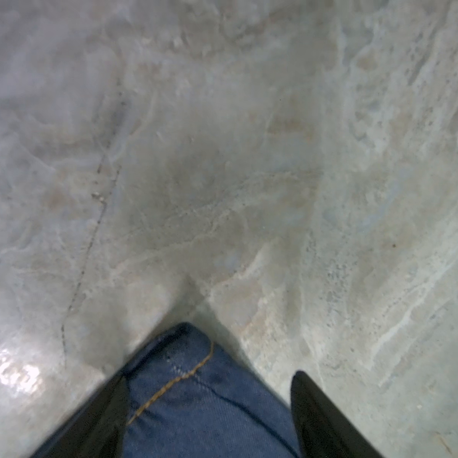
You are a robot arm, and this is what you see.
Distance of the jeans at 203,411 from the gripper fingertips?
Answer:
The gap is 2.2 cm.
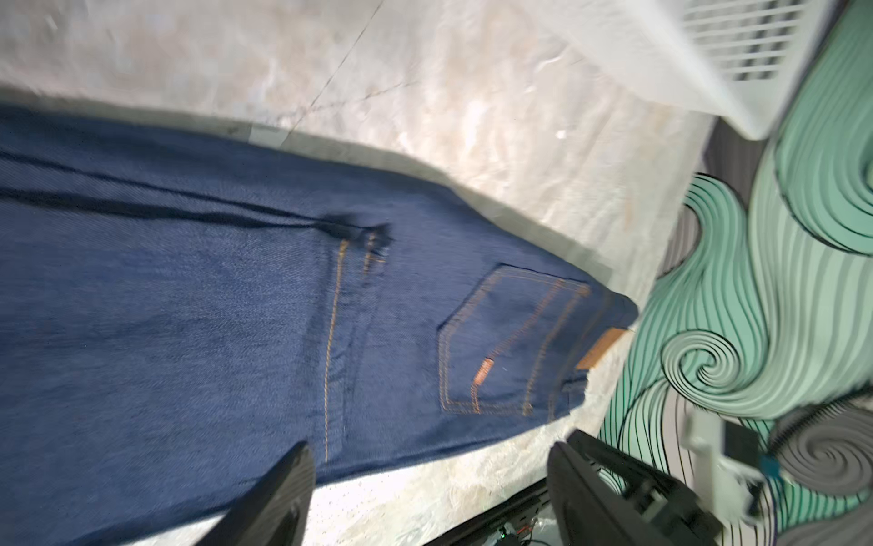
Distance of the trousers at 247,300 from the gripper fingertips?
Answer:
The gap is 14.2 cm.
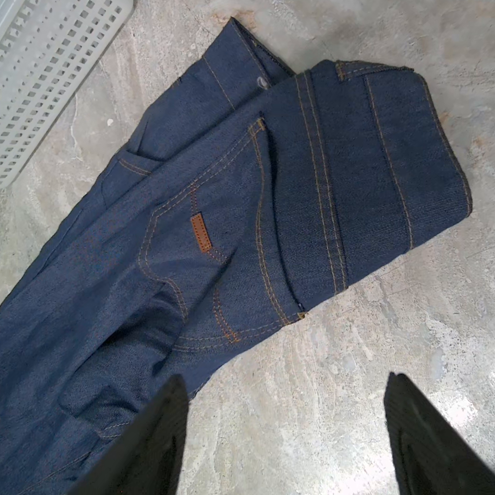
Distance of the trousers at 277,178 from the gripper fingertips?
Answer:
The gap is 17.3 cm.
